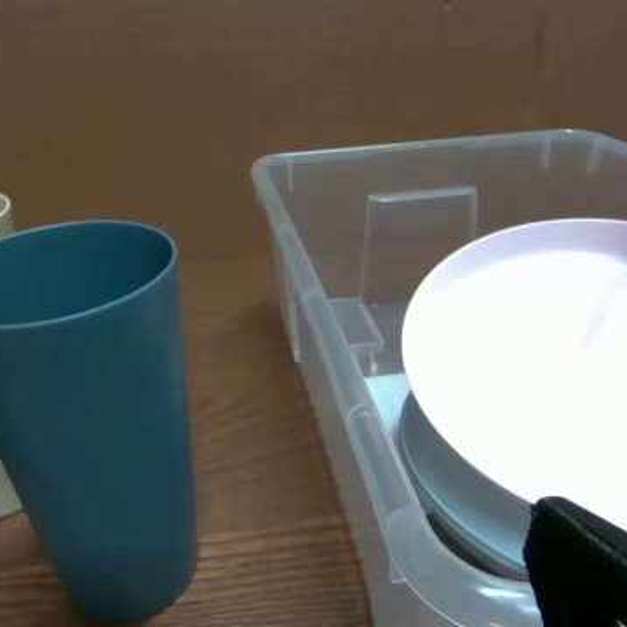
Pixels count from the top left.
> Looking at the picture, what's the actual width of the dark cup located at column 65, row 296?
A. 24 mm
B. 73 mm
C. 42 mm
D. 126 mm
B
